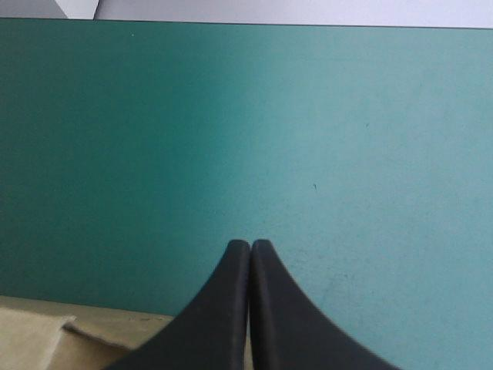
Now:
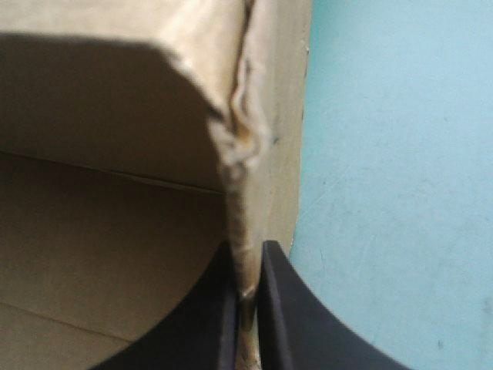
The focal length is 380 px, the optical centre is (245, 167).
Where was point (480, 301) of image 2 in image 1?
hidden
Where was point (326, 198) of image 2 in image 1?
hidden
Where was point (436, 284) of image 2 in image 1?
hidden
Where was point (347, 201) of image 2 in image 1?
hidden
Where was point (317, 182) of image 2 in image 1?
hidden
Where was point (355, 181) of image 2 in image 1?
hidden
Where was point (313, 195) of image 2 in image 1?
hidden
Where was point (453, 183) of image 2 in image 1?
[322, 249]
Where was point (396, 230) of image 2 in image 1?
hidden
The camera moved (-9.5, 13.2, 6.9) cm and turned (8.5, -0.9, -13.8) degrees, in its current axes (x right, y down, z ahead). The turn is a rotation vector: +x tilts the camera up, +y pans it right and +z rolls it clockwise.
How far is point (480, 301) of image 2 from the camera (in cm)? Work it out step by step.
Match in image 1: hidden, so can't triangulate
Estimated depth ~ 22.3 cm
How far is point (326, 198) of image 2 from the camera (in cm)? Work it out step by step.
Match in image 1: hidden, so can't triangulate
Estimated depth ~ 26.8 cm
